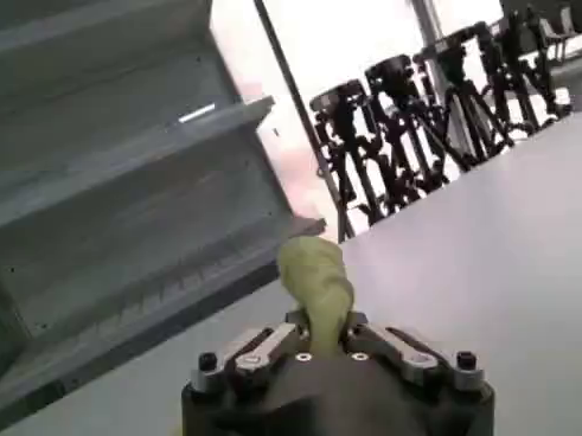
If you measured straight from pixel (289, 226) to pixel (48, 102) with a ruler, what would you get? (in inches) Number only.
32.7
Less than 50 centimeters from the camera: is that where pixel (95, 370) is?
No.
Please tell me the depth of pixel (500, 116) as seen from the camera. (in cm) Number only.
138.2
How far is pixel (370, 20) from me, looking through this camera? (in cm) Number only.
175.3
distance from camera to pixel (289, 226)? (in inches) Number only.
46.1
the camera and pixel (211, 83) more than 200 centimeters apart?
No.
